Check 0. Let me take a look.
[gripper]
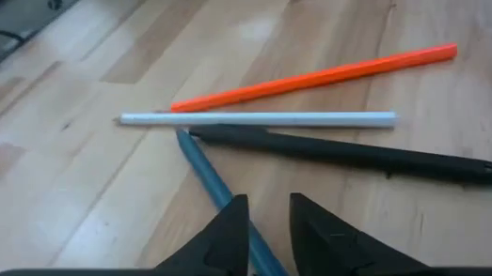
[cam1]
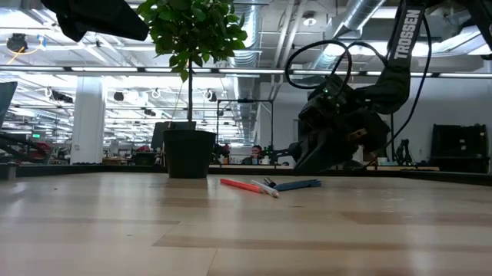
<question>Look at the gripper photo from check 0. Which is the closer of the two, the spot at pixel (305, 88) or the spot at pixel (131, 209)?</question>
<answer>The spot at pixel (131, 209)</answer>
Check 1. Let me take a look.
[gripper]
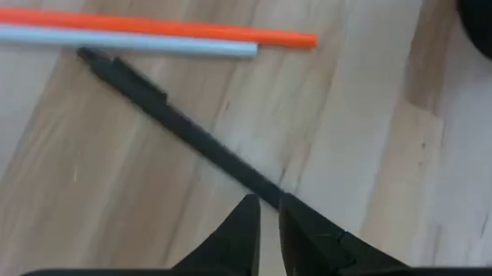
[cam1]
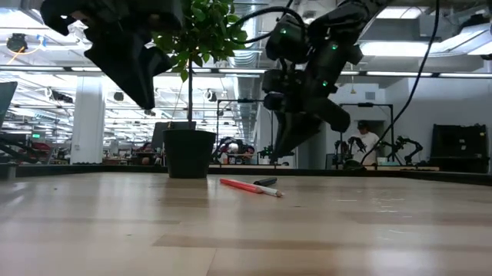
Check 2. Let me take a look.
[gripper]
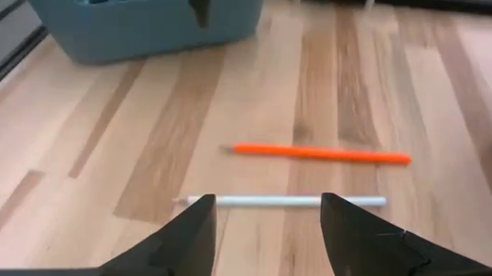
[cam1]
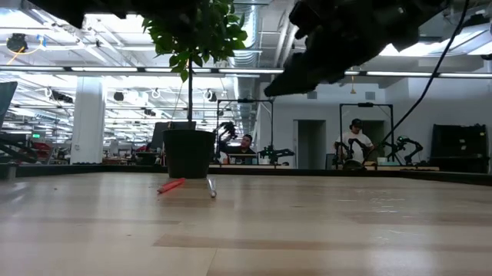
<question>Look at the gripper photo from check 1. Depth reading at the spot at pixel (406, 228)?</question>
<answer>17.9 cm</answer>
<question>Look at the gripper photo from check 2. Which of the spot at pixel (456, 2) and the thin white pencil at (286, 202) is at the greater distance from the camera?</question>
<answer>The spot at pixel (456, 2)</answer>
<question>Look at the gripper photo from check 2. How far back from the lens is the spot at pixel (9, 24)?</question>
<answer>192.7 cm</answer>
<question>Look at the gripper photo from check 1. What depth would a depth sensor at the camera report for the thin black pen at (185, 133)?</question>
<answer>14.5 cm</answer>
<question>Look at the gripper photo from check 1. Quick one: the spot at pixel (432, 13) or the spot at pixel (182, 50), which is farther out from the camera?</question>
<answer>The spot at pixel (432, 13)</answer>
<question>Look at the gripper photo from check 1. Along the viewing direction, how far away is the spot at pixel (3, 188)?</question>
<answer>12.6 cm</answer>
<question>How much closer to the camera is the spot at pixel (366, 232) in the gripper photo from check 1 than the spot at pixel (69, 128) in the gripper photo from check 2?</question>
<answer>12.0 cm</answer>
